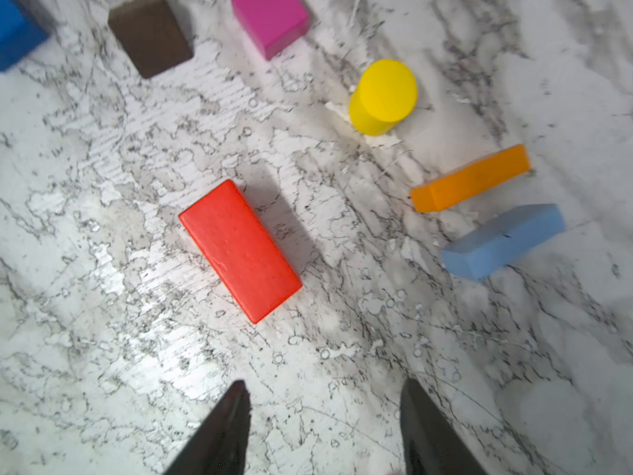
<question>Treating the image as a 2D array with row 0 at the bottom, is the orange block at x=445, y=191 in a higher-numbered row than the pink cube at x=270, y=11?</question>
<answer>No.</answer>
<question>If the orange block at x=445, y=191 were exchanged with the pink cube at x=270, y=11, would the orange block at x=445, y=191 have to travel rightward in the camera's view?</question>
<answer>No.</answer>
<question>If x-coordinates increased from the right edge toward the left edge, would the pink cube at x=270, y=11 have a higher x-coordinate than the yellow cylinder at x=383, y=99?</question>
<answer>Yes.</answer>
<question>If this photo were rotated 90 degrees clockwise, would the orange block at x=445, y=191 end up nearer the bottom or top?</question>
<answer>Bottom.</answer>
